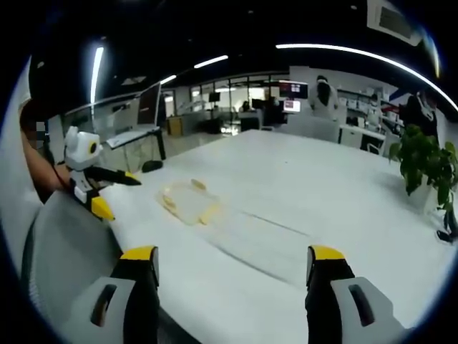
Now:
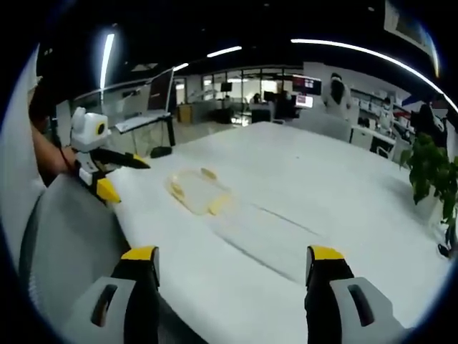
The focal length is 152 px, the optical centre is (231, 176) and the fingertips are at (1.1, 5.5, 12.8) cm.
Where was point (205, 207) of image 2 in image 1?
[196, 217]
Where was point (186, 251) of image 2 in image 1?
[180, 260]
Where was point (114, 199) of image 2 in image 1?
[109, 217]
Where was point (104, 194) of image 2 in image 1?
[99, 212]
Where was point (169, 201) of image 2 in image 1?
[161, 213]
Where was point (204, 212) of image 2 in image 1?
[195, 222]
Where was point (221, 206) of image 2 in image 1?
[211, 215]
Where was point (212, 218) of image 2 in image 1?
[203, 227]
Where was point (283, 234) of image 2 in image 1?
[275, 239]
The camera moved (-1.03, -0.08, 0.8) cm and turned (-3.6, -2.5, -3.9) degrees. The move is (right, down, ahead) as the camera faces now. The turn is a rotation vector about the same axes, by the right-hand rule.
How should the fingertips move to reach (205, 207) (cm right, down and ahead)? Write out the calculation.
Same point in image 1: (196, 217)
Lens distortion: small
Corrected for the turn = (196, 217) rotated by (3.6, 2.5, 3.9) degrees = (201, 204)
Parallax in x = 201 - 205 = -4 px, too small to triangulate
Depth: about 31.7 cm
Right of the camera: about -5.7 cm
Down from the camera: about 6.6 cm
Offset = (right, down, depth) - fingertips = (-5.7, 6.6, 31.7) - (1.1, 5.5, 12.8) = (-6.8, 1.1, 18.9) cm
Between the fingers? no
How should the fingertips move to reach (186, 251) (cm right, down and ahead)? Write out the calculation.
Same point in image 1: (180, 260)
Lens distortion: too large to triangulate
Depth: about 22.3 cm
Right of the camera: about -7.5 cm
Down from the camera: about 12.4 cm
Offset = (right, down, depth) - fingertips = (-7.5, 12.4, 22.3) - (1.1, 5.5, 12.8) = (-8.6, 6.9, 9.5) cm
Between the fingers? no
